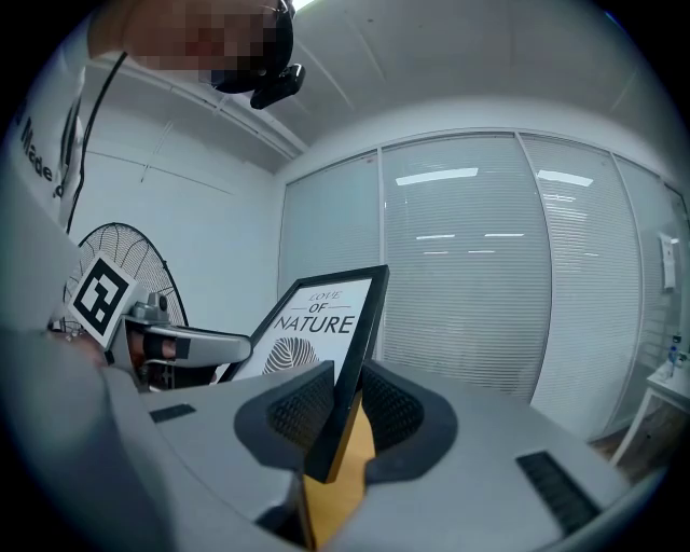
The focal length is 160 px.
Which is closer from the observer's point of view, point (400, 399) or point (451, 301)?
point (400, 399)

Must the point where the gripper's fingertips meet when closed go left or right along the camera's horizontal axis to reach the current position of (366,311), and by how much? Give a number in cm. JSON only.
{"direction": "right", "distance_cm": 2.3}

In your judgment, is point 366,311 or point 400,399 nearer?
point 400,399

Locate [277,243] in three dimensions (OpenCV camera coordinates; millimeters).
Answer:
(-736, -361, 1630)

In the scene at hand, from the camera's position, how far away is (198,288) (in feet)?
3.54

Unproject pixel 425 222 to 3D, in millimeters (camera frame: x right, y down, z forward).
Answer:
(517, -360, 986)

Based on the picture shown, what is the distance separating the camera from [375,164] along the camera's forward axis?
117.9 cm

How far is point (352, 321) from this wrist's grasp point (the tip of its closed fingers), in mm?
34

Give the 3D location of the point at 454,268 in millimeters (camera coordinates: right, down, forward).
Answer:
(656, -50, 890)

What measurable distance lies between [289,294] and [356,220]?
3.769 feet

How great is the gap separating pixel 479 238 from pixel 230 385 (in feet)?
3.88

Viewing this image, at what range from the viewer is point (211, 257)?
3.882 feet

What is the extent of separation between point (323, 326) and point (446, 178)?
1273mm

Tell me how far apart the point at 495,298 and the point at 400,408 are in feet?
3.59

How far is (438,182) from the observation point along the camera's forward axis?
0.94 m

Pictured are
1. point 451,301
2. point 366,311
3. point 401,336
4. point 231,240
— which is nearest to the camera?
point 366,311

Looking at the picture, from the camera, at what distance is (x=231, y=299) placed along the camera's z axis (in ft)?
4.29

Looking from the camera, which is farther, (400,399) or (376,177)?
(376,177)

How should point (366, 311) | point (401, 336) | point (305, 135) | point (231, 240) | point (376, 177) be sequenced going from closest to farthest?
point (366, 311)
point (401, 336)
point (376, 177)
point (231, 240)
point (305, 135)

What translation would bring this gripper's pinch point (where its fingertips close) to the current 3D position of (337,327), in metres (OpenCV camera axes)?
(-0.001, -0.010, 0.028)

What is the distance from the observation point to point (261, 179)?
1596mm

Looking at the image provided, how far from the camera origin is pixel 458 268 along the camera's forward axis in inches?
34.55

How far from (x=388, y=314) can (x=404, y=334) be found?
175 millimetres

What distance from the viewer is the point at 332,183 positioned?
1.36m

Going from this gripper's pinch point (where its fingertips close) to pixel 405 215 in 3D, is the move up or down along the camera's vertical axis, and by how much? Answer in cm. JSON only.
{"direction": "up", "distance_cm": 48.3}

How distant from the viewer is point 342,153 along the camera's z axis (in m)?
1.33
